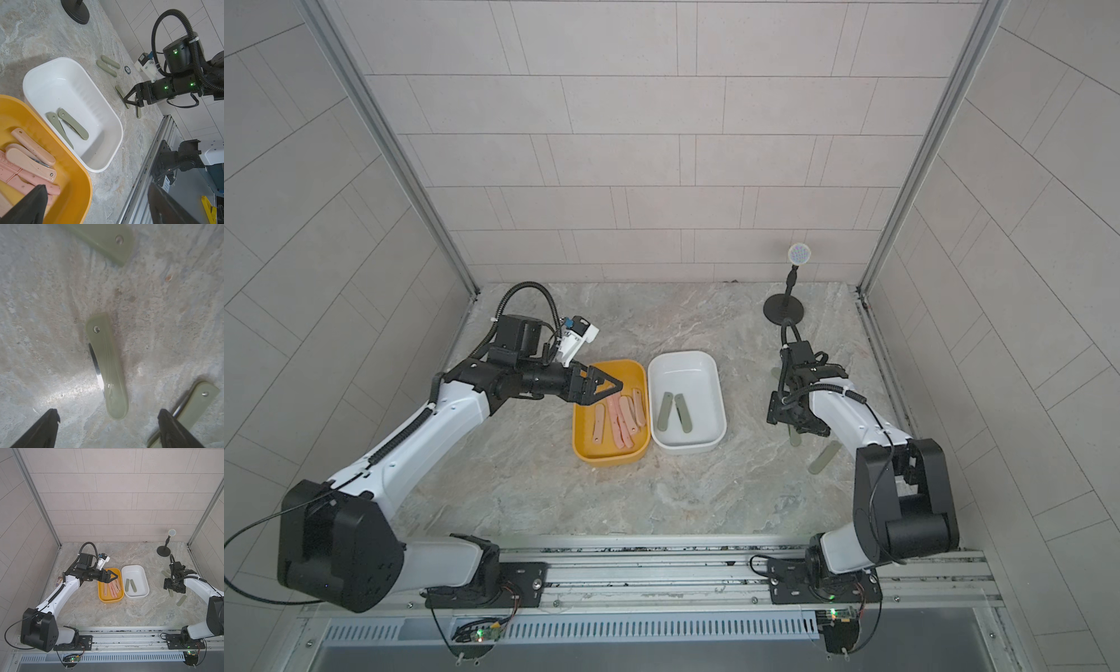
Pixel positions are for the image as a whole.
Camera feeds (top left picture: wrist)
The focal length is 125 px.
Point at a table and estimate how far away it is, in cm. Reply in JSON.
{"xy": [88, 46], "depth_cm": 44.9}
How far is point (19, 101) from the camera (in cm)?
20.4
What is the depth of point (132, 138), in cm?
45.1
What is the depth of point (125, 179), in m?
0.379
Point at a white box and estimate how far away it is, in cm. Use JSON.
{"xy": [118, 124], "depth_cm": 33.9}
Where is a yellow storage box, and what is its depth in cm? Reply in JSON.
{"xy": [79, 174], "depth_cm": 24.7}
